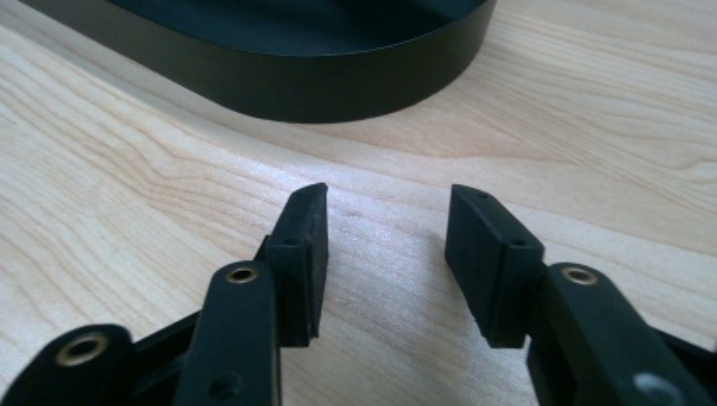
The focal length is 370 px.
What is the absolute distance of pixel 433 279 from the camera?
0.346 ft

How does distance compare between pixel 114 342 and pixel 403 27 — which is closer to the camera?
pixel 114 342

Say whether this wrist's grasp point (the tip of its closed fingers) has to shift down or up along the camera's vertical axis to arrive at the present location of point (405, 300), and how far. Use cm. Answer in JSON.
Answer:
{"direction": "down", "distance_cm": 2.1}

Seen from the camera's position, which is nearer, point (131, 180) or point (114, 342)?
point (114, 342)

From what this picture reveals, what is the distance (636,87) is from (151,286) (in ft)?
0.62

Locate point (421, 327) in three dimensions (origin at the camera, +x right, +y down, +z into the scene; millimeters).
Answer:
(17, 34, 99)

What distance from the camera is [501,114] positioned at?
0.453 ft

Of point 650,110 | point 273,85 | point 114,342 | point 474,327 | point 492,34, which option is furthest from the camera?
point 492,34

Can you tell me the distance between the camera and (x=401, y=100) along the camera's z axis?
13.4 cm

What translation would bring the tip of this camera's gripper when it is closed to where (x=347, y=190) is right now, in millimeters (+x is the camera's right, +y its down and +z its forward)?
(-12, -11, 8)

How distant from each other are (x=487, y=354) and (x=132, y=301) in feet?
0.32

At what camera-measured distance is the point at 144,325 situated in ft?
0.32

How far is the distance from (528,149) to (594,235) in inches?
1.41

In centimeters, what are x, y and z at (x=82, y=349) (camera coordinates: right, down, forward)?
(-4.1, 2.2, 5.4)

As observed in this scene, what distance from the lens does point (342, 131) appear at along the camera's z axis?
13.4 centimetres

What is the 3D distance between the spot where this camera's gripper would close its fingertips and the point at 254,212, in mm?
42

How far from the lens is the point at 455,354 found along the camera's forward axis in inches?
3.76

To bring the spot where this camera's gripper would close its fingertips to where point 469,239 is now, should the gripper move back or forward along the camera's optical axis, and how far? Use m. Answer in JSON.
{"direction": "back", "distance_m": 0.030}

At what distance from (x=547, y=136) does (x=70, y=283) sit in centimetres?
16.1

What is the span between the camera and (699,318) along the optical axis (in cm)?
10.1

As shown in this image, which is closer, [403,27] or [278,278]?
[278,278]

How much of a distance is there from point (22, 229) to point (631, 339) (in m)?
0.16

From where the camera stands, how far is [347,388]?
9.1cm

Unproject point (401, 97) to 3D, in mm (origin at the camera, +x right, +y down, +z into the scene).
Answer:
(16, -38, 133)

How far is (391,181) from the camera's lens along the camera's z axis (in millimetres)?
123

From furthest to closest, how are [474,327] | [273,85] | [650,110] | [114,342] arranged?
[650,110] → [273,85] → [474,327] → [114,342]

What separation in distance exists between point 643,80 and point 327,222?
0.464ft
